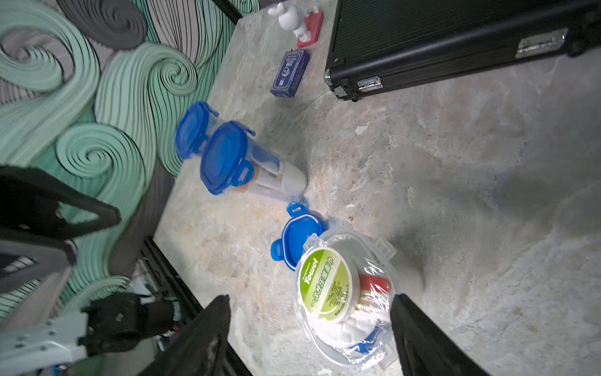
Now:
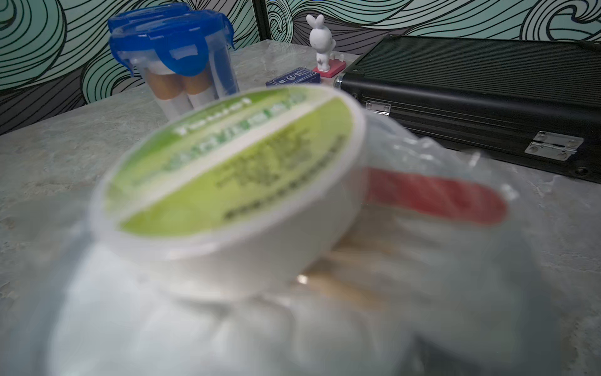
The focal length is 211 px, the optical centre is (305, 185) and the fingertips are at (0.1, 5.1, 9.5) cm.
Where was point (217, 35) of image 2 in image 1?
[248, 146]
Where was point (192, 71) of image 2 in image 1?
[248, 177]
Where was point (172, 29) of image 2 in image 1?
[232, 168]
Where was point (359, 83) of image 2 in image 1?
[345, 71]
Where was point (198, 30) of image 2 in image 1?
[242, 159]
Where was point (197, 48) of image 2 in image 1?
[247, 167]
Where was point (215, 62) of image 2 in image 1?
[254, 156]
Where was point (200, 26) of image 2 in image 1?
[241, 155]
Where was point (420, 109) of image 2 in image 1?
[405, 67]
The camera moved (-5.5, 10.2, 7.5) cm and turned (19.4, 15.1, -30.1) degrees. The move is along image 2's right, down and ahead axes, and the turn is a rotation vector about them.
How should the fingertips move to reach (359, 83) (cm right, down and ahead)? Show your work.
In image 1: (345, 71)
Lens distortion: small
With the camera's turn undone = (345, 71) rotated by (-19.4, -15.1, 30.1) degrees = (318, 168)
Shift in y = 168 - 83 = 85 px
Pixels from centre = 168 - 185 = -17 px
Depth = (focal length × move down - pixels from centre × move ahead) / shift = (211 × 10.2 - (-17) × 7.5) / 85 = (2152.2 - (-127.5)) / 85 = 2279.7 / 85 = 26.8 cm
Right of the camera ≈ 6.8 cm
Down from the camera ≈ -12.1 cm
From the fingertips = (right, down, depth) - fingertips = (6.8, -12.1, 26.8) - (0.1, 5.1, 9.5) = (6.7, -17.2, 17.3) cm
If I closed now, would that point be between the fingertips? no
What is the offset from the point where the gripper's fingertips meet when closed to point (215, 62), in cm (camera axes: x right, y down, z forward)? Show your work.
In image 1: (254, 156)
Lens distortion: small
With the camera's turn undone = (254, 156) rotated by (-19.4, -15.1, 30.1) degrees = (198, 187)
Shift in y = 187 - 62 = 125 px
Pixels from centre = 187 - 185 = 2 px
Depth = (focal length × move down - pixels from centre × move ahead) / shift = (211 × 10.2 - 2 × 7.5) / 125 = (2152.2 - 15) / 125 = 2137.2 / 125 = 17.1 cm
Right of the camera ≈ -7.3 cm
Down from the camera ≈ -9.3 cm
From the fingertips = (right, down, depth) - fingertips = (-7.3, -9.3, 17.1) - (0.1, 5.1, 9.5) = (-7.4, -14.4, 7.6) cm
If I closed now, would that point be between the fingertips? no
